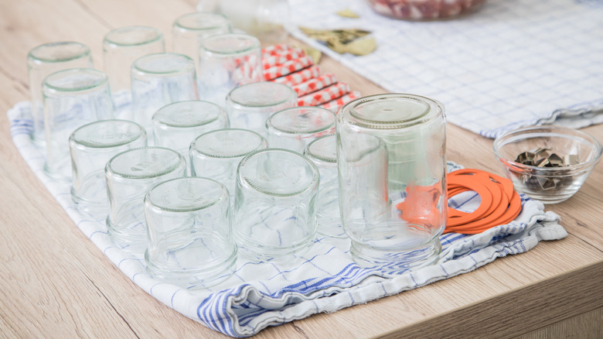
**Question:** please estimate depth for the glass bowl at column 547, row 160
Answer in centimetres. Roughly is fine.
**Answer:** Roughly 98 centimetres

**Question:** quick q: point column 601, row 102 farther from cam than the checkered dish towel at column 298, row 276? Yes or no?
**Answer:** Yes

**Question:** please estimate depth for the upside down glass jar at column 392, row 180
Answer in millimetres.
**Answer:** Roughly 845 millimetres

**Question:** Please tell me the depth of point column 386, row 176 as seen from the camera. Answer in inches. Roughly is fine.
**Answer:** Roughly 33 inches

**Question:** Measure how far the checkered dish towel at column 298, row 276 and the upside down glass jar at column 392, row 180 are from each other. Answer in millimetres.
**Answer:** Roughly 117 millimetres

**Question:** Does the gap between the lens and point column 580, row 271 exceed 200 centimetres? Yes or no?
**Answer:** No

